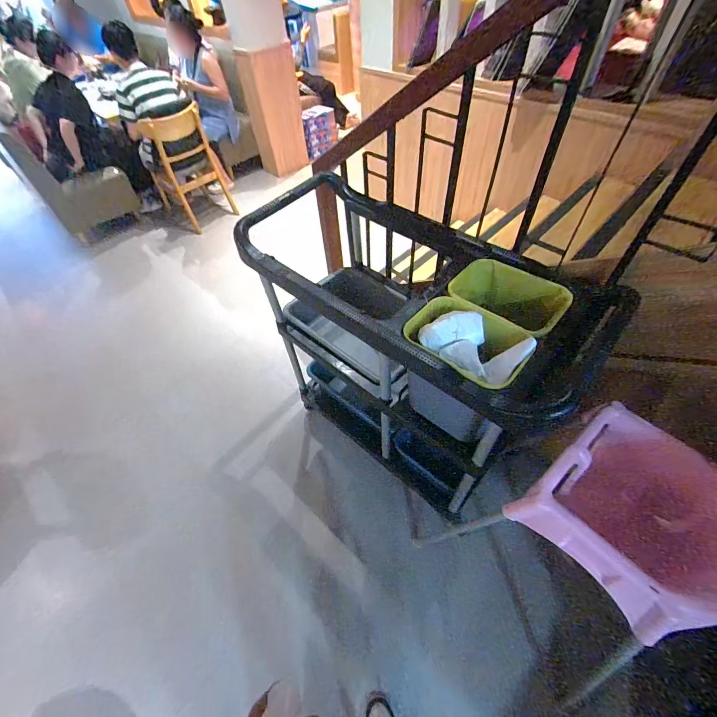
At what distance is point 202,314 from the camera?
250.4 cm

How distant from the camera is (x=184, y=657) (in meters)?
1.300

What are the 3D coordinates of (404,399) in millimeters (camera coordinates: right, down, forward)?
(144, 128, 1081)

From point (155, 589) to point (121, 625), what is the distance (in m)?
0.149

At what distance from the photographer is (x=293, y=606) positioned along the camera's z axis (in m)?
1.372

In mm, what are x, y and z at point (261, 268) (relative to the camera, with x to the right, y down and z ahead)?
(-292, -271, 1045)

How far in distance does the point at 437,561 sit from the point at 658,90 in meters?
1.937

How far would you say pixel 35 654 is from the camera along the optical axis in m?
1.318

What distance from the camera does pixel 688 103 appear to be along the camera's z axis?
1.117 metres

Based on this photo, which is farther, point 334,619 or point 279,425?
point 279,425

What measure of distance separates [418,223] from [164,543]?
1.760 m

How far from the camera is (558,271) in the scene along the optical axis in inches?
37.69

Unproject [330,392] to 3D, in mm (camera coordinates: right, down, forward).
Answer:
(-128, 153, 1581)

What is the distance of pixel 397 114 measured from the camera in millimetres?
1020

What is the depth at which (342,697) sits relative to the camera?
120.9 centimetres

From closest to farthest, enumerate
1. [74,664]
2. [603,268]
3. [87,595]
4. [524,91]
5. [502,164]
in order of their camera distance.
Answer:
[603,268] → [74,664] → [87,595] → [524,91] → [502,164]

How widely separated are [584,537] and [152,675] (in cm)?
157.2

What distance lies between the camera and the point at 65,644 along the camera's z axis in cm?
134.3

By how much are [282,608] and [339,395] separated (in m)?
0.870

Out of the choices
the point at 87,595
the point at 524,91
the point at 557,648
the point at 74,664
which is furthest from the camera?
the point at 524,91

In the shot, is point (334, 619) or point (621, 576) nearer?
point (621, 576)

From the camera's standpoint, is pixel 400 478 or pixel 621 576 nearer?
pixel 621 576

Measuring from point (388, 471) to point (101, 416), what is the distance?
188.0 cm
